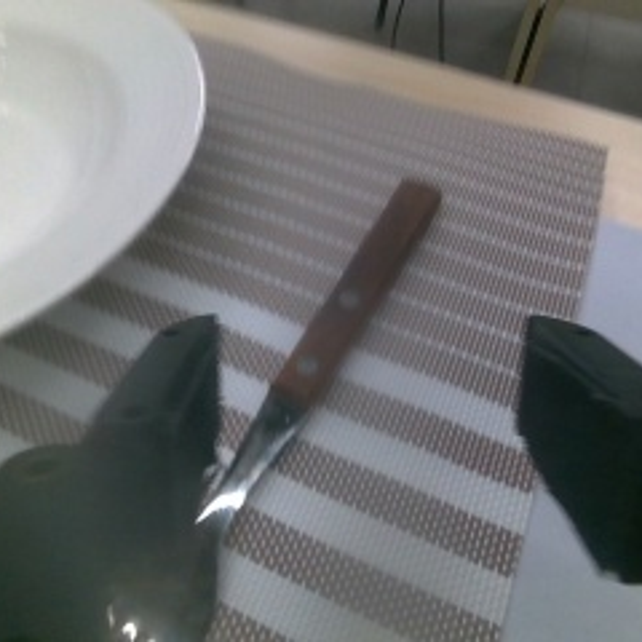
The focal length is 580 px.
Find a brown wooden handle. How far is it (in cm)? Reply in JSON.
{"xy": [370, 274], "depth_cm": 18.1}
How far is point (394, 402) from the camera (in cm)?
16.5
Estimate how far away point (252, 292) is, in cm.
18.8
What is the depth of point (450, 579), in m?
0.138
